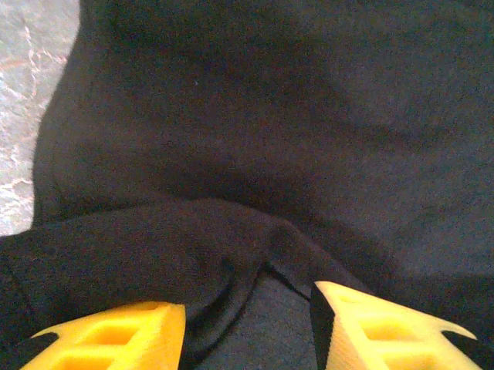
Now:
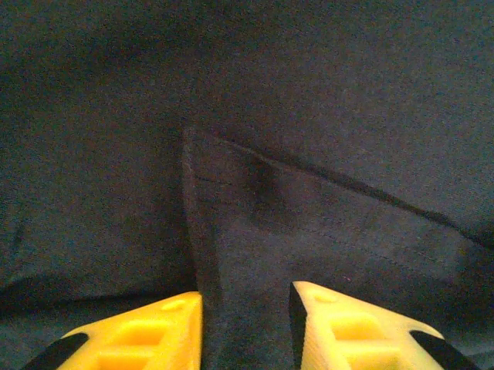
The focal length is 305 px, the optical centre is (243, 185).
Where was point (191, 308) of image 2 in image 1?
on the gripper
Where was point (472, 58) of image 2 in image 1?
out of view
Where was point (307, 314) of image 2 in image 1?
on the gripper
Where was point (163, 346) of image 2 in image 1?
on the gripper
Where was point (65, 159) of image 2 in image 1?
out of view
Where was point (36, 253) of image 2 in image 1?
out of view
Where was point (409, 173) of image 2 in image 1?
out of view
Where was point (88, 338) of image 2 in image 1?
on the gripper
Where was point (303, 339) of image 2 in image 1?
on the gripper
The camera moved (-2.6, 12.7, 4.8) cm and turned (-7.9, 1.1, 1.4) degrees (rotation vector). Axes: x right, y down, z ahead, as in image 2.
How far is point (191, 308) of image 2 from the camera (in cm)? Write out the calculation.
In image 1: it moves with the camera, so can't triangulate
Estimated depth ≈ 7.6 cm
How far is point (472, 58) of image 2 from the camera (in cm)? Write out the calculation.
In image 1: out of view, so can't triangulate
Estimated depth ≈ 10.4 cm
